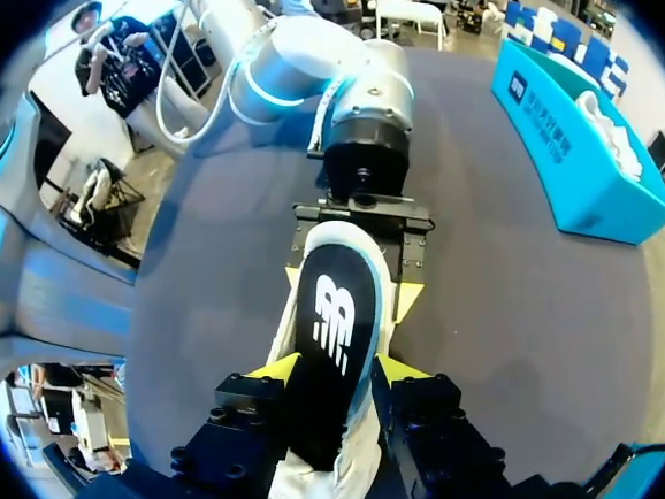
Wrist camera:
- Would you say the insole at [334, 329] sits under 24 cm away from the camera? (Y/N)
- Y
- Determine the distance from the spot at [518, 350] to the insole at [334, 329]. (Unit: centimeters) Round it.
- about 22 cm
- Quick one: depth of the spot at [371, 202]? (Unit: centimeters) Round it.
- about 22 cm
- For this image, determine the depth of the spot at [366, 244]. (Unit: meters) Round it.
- about 0.12 m
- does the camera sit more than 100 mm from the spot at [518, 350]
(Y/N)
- Y
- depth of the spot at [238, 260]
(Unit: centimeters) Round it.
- about 28 cm
